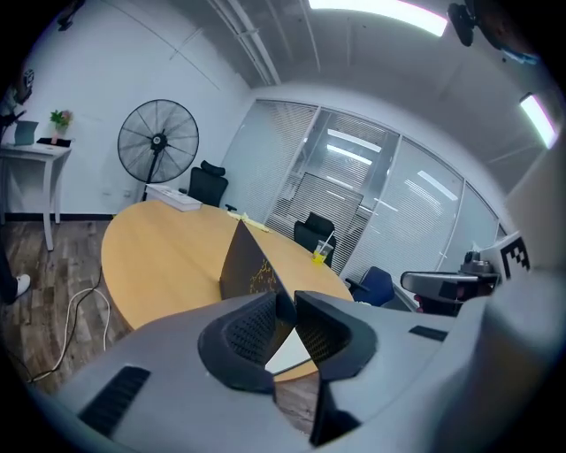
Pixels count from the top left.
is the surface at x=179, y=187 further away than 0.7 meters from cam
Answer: yes
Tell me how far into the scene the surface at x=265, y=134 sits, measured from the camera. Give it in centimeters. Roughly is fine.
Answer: ~162 centimeters
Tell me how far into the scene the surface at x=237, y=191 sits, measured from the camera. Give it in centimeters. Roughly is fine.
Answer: ~173 centimeters
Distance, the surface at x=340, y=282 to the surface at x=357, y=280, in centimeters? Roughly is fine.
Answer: ~95 centimeters
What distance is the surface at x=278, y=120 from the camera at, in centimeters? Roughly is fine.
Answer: ~156 centimeters
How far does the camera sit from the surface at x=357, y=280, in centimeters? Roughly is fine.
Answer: ~131 centimeters
